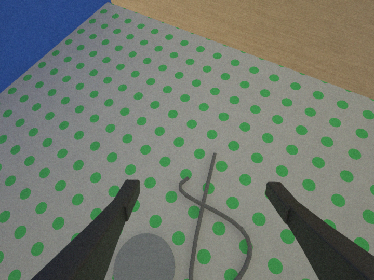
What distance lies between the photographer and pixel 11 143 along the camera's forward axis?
1.380ft

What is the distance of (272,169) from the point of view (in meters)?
0.355

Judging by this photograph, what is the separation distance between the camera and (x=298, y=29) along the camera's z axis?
4.410 ft

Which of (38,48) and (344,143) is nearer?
(344,143)

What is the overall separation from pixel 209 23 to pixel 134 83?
1227 millimetres

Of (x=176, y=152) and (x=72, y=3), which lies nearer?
(x=176, y=152)

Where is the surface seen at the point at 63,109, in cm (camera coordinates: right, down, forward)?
(-26.8, -6.6, 44.7)

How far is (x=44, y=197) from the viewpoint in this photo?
36.6 cm

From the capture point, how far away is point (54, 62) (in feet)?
1.678

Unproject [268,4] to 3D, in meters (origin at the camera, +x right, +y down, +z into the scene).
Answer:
(0.585, -0.981, 1.478)

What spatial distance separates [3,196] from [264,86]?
54.3 cm

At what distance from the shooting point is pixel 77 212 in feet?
1.151

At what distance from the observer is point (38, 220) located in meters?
0.350

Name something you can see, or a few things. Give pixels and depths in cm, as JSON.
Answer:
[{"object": "coaster", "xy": [145, 259], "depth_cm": 30.9}]

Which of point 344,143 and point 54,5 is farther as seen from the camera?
point 54,5

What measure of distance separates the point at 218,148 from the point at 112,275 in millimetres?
262

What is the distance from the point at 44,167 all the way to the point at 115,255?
8.57 inches

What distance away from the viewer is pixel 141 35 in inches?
20.82
